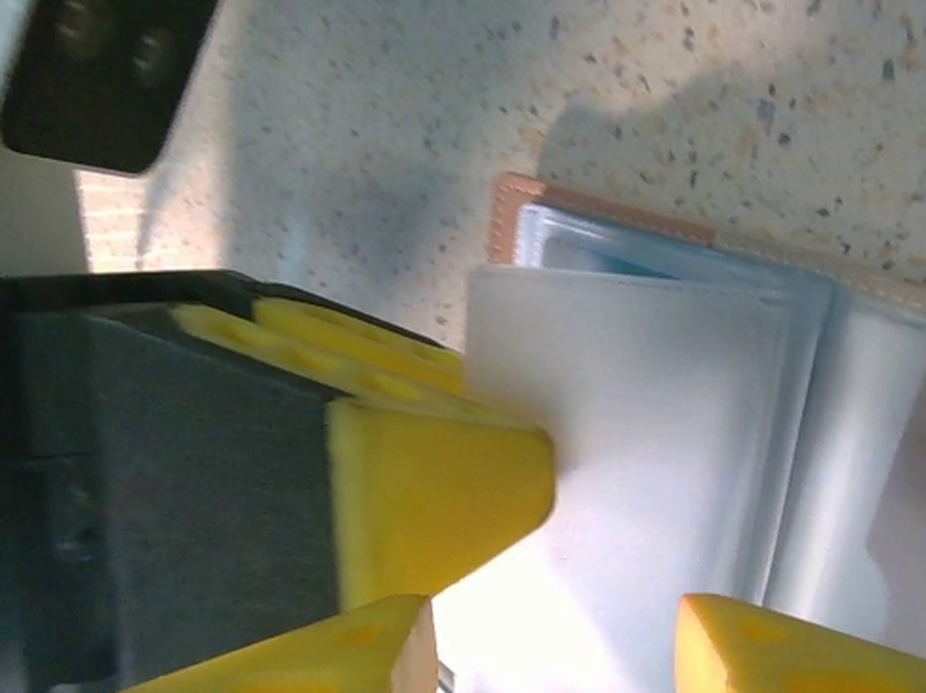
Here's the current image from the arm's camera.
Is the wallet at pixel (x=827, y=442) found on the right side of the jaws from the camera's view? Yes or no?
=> Yes
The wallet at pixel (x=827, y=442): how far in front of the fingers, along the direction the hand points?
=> Roughly 3.1cm.
